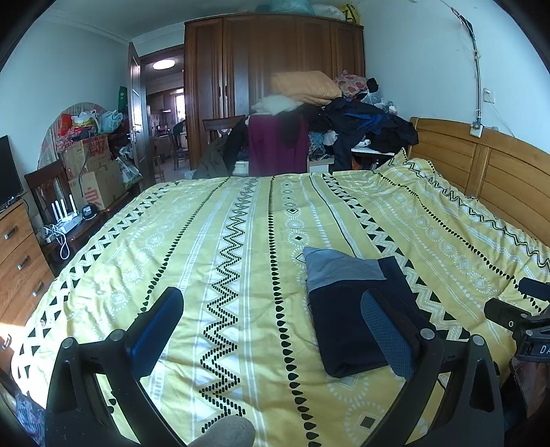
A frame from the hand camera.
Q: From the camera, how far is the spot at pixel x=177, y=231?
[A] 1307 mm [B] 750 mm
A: B
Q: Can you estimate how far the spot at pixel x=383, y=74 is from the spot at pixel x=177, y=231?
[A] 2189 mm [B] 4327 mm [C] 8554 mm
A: A
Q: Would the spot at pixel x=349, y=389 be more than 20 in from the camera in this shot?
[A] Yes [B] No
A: B
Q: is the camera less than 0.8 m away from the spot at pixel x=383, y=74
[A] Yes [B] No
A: B
